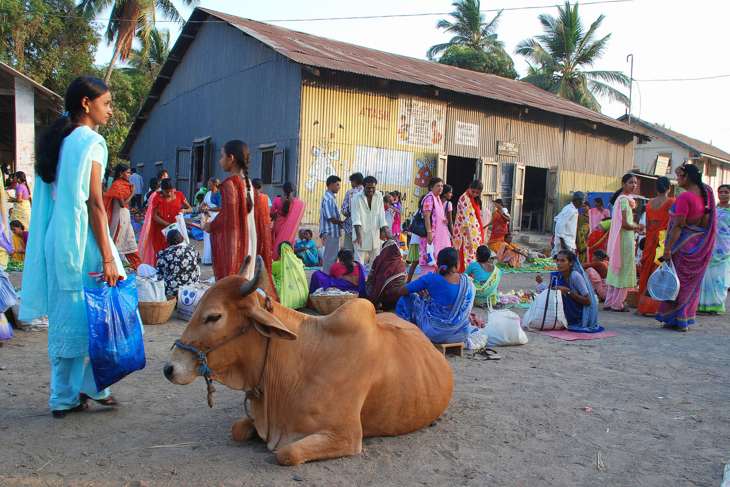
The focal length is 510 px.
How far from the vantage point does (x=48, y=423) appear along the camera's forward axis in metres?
3.07

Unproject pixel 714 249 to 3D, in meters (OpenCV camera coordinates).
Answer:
(4.90, 0.09, 7.12)

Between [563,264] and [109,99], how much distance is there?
17.1 feet

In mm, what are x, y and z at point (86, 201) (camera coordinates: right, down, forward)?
(-1660, -251, 3025)

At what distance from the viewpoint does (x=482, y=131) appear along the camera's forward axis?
16.0 metres

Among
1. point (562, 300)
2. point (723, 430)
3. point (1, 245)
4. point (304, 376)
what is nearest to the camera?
point (304, 376)

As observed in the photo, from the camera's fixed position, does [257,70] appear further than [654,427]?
Yes

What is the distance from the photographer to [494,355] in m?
5.14

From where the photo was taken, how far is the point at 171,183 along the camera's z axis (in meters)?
8.04

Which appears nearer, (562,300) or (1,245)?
(1,245)

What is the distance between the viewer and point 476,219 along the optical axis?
8.18m

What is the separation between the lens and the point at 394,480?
2604mm

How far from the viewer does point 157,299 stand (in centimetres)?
577

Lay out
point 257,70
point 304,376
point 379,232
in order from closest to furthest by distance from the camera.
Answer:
point 304,376 < point 379,232 < point 257,70

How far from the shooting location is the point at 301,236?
36.8 ft

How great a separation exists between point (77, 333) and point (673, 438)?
3772mm

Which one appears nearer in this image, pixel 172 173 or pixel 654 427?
pixel 654 427

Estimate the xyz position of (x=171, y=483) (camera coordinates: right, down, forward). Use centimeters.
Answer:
(-95, 117, 248)

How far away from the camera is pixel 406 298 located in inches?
208

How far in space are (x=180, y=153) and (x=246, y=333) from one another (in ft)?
58.8

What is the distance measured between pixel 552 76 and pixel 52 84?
25707mm

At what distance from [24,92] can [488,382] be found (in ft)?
42.3

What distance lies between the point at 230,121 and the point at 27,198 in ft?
23.1
